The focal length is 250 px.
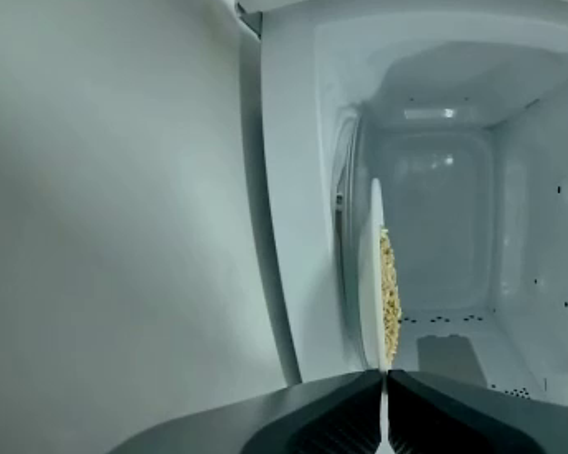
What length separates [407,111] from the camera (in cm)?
26.1

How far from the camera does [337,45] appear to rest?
112mm

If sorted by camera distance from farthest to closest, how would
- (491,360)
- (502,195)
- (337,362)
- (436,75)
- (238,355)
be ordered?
(502,195) > (491,360) > (436,75) > (337,362) > (238,355)

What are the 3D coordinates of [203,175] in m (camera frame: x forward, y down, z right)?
(0.107, -0.021, -0.033)

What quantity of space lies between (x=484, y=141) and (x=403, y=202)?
147mm

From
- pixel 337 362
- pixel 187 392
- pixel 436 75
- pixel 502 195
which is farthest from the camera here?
pixel 502 195

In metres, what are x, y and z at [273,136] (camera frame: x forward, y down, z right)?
(0.125, -0.044, -0.007)

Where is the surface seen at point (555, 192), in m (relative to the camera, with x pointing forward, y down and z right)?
(0.134, -0.039, 0.233)

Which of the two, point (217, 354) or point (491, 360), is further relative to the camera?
point (491, 360)

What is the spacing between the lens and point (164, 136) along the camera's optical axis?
0.091m

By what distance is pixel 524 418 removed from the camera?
0.113 feet

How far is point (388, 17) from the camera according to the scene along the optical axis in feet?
0.297

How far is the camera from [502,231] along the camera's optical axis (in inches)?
9.68

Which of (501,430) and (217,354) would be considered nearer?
(501,430)

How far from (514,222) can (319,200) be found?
0.276 metres

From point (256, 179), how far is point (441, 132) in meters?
0.279

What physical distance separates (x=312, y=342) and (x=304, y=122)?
117mm

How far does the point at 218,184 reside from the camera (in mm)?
115

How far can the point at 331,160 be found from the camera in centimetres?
12.6

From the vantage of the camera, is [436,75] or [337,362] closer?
[337,362]

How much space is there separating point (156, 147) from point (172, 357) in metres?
0.070

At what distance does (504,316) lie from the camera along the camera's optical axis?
237mm

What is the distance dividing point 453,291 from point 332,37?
362 mm
